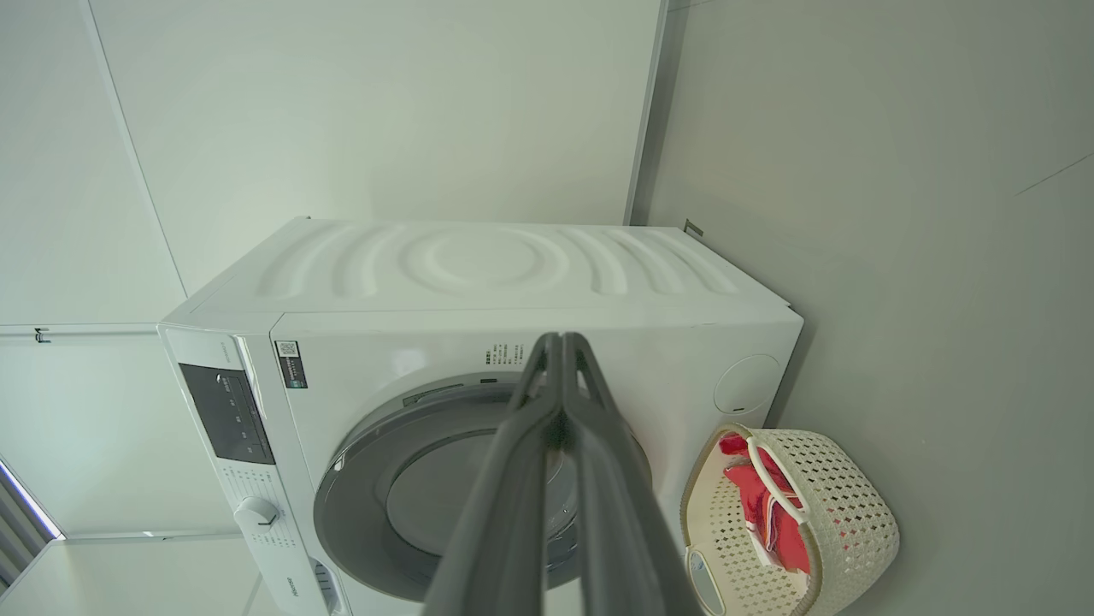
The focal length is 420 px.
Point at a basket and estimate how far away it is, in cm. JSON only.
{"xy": [844, 520], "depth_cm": 42.3}
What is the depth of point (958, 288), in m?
0.399
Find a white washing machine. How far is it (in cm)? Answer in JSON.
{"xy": [351, 343], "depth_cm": 48.6}
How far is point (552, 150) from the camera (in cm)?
94.0
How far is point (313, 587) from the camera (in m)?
0.650
